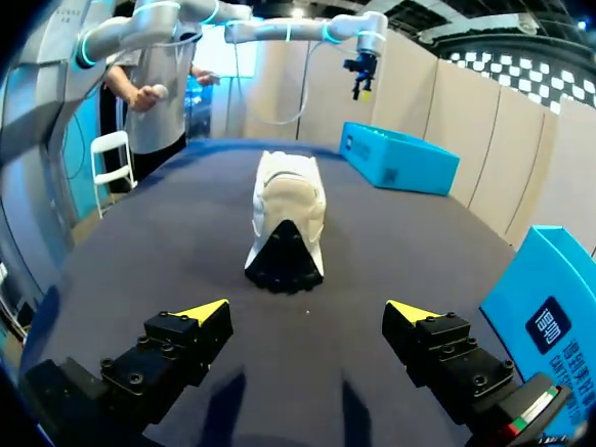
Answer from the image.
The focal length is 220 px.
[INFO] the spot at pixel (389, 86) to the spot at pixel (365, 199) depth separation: 113.1 centimetres
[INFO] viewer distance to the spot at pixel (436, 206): 50.9 centimetres
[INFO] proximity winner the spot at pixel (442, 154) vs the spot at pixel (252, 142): the spot at pixel (442, 154)
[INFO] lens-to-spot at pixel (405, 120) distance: 184.4 centimetres
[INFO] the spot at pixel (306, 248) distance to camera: 22.0 centimetres
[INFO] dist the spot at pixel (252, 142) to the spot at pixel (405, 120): 175.7 centimetres
